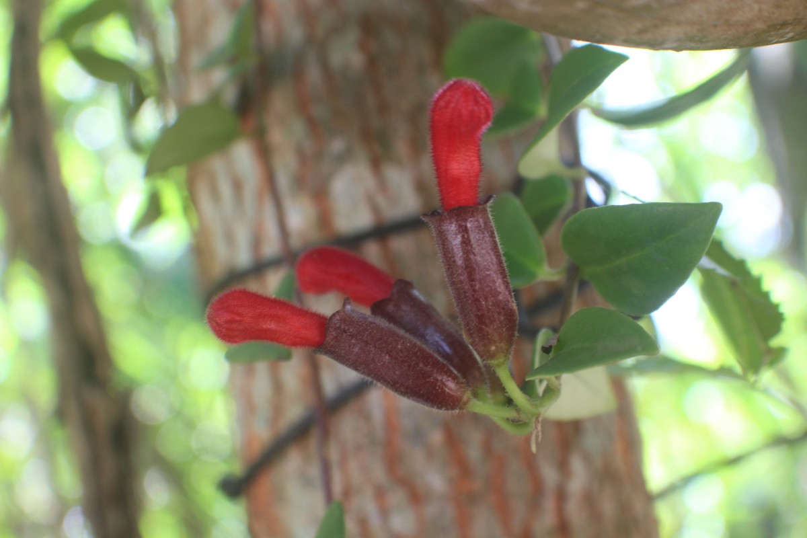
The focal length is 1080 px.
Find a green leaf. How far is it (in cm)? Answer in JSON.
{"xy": [640, 250], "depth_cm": 17.7}
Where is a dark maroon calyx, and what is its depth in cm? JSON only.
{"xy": [476, 279], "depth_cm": 17.6}
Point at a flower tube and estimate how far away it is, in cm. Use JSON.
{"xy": [469, 222], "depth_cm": 17.7}
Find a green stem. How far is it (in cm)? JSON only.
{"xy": [515, 391], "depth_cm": 16.9}
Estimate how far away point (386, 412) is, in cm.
25.9
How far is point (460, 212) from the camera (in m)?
0.177
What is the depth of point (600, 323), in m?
0.166
